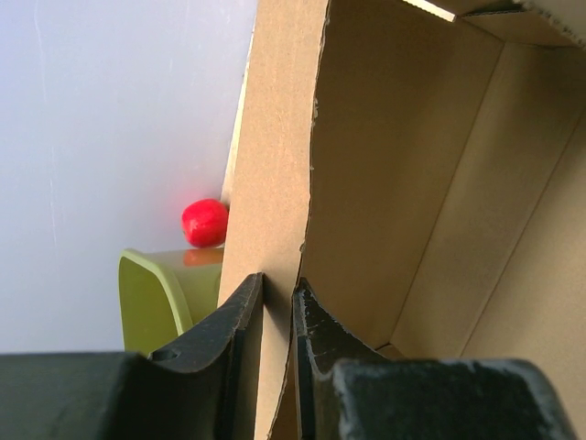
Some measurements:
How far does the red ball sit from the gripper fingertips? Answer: approx. 40 cm
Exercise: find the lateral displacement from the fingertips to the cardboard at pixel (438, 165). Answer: right 10 cm
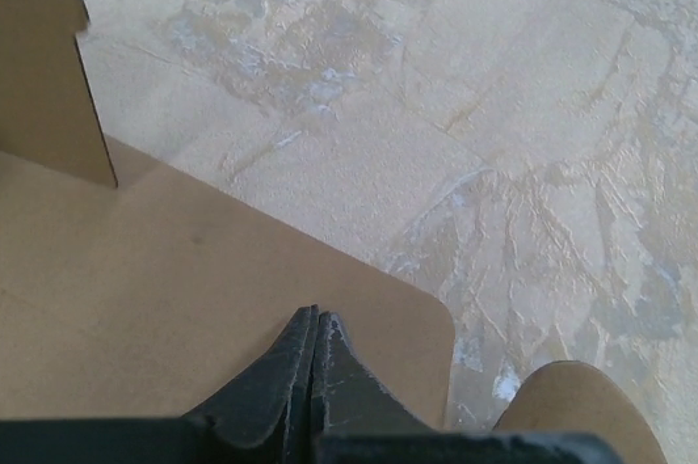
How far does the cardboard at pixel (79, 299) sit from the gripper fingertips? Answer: approx. 7 cm
